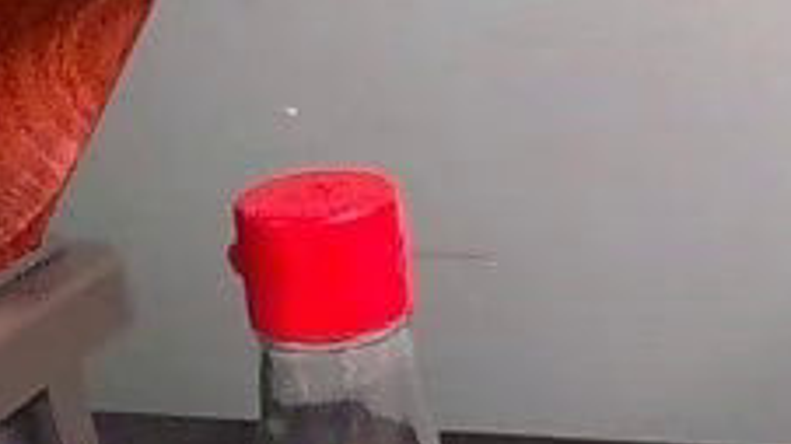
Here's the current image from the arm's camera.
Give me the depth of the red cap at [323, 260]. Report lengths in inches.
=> 10.1 inches
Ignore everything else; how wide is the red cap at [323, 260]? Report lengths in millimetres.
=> 33 millimetres
